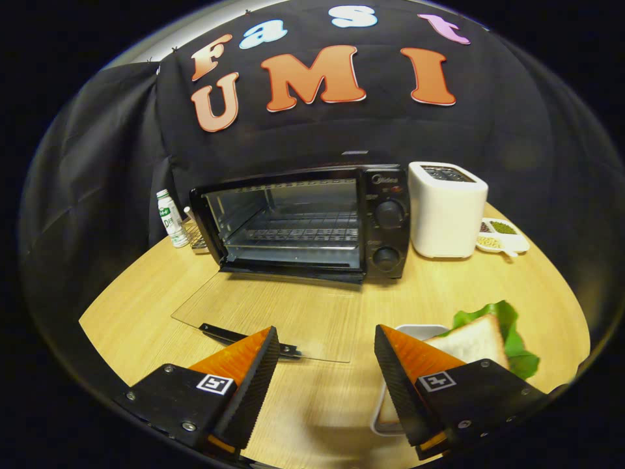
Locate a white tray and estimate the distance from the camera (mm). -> (422, 331), 198 mm
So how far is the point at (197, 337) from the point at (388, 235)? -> 345 mm
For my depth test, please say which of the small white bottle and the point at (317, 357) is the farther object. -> The small white bottle is deeper.
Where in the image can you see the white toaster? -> (446, 212)
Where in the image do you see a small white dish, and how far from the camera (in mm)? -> (503, 235), 309 mm
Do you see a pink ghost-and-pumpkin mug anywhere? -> no
